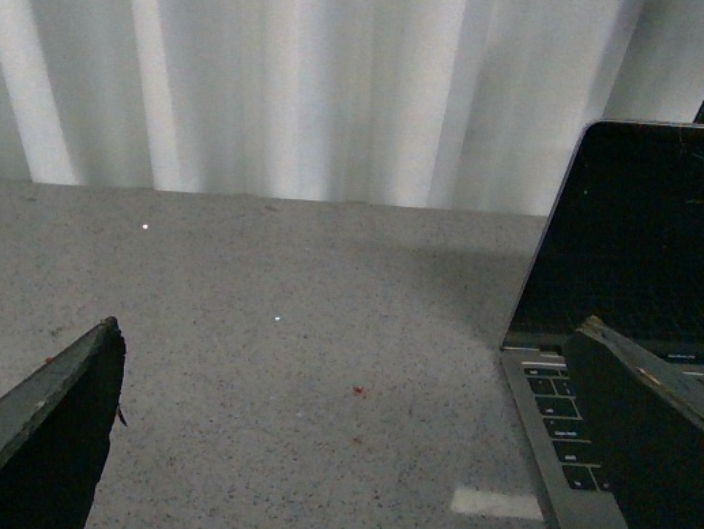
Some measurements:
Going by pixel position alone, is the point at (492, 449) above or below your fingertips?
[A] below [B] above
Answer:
[A]
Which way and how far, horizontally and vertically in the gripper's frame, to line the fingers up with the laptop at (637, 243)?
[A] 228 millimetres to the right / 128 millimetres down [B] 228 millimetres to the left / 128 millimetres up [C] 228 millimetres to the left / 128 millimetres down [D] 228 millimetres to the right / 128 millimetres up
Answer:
[A]
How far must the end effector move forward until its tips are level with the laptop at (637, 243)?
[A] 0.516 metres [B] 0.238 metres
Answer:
[B]
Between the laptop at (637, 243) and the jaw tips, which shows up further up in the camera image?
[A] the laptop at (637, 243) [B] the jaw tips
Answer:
[A]
